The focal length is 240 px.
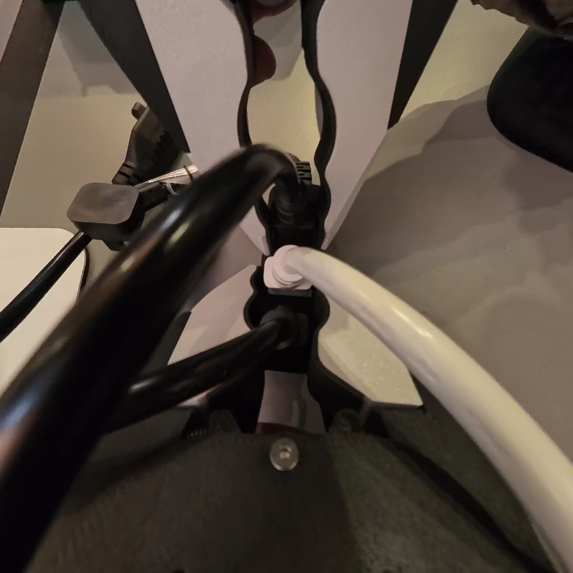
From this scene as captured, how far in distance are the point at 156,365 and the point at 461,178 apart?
224mm

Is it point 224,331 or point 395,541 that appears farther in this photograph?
point 224,331

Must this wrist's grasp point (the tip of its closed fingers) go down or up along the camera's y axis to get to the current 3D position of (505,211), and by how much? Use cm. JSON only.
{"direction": "up", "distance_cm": 4.2}

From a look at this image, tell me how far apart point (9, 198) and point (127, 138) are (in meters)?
0.11

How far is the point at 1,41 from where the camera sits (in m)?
0.24

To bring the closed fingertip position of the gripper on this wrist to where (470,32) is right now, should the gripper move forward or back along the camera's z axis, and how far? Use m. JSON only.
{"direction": "forward", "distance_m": 0.063}

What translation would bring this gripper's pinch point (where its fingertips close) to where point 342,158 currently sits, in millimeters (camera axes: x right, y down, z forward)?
(21, -37, -53)

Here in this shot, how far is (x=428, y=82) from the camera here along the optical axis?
198mm

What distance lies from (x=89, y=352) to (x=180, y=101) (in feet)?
0.26

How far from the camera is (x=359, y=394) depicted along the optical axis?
0.211 feet

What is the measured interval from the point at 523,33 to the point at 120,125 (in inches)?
13.73

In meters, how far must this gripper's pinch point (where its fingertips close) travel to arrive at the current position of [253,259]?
0.04

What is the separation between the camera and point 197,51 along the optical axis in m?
0.07

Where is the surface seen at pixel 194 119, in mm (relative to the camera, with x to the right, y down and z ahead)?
(-30, -53, 77)

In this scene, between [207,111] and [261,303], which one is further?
[261,303]

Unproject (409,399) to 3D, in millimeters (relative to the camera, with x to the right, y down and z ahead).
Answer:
(32, 29, 63)

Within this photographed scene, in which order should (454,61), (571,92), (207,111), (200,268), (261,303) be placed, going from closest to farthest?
(200,268) → (207,111) → (261,303) → (571,92) → (454,61)

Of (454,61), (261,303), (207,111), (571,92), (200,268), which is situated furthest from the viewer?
(454,61)

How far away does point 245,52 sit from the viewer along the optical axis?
66 mm

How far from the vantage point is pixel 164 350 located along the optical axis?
76 millimetres

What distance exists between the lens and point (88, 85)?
21.8cm

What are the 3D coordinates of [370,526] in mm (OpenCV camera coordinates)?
(14, 40, 40)

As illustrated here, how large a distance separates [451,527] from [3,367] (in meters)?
0.25

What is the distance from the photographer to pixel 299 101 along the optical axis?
0.20 meters

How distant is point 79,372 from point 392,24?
10.2cm

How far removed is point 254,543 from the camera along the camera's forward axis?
0.04m

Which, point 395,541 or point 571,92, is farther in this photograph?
point 571,92
